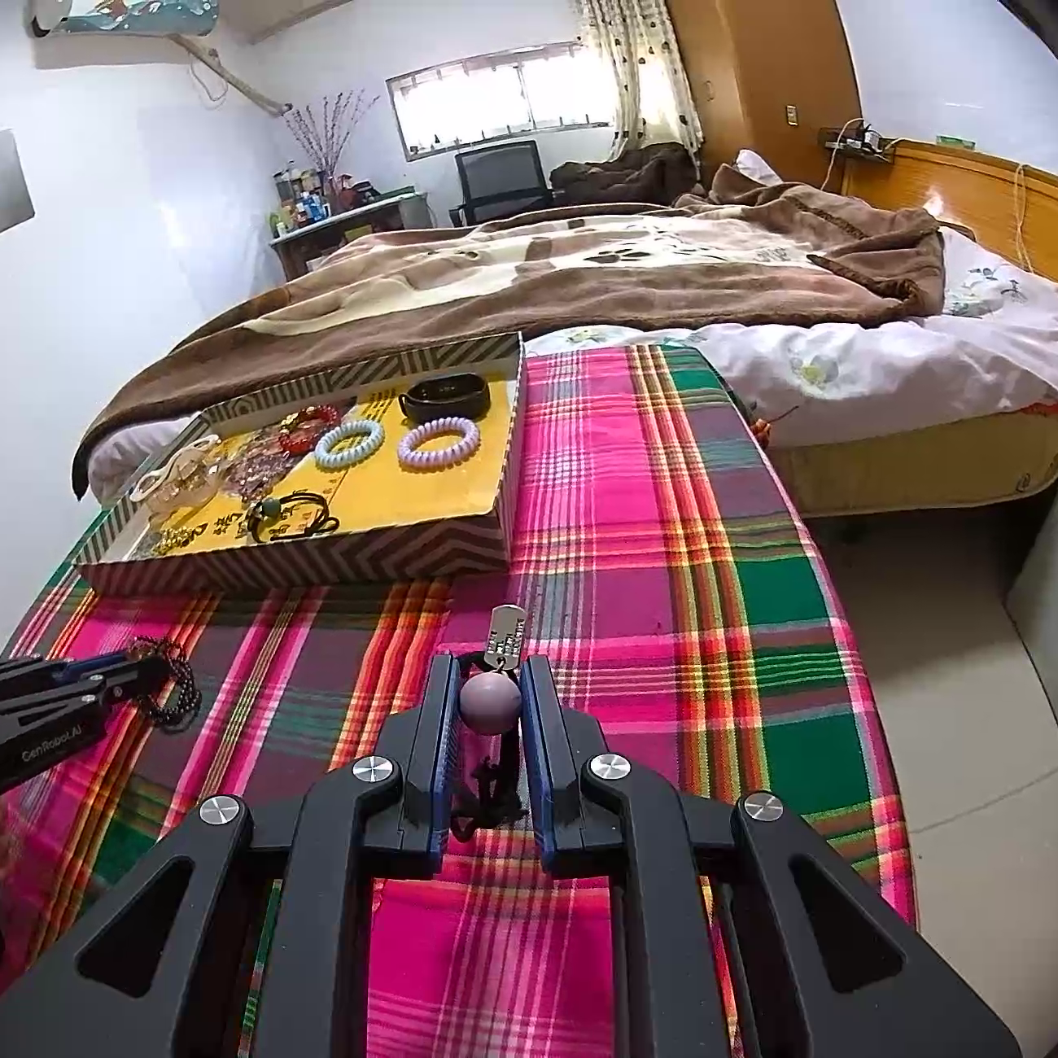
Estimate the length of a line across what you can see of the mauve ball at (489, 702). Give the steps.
Real size ≈ 1.5 cm
Edges: (489, 671), (489, 735)
Apparent size = 735 - 671 = 64 px
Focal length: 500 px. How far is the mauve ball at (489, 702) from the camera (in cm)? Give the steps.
Depth = focal length × real size / apparent size = 500 × 1.5 / 64 = 11.7 cm
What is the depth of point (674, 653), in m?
0.178
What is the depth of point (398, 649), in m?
0.209
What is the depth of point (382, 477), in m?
0.311
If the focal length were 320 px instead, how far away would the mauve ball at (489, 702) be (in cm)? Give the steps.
Depth = focal length × real size / apparent size = 320 × 1.5 / 64 = 7.5 cm
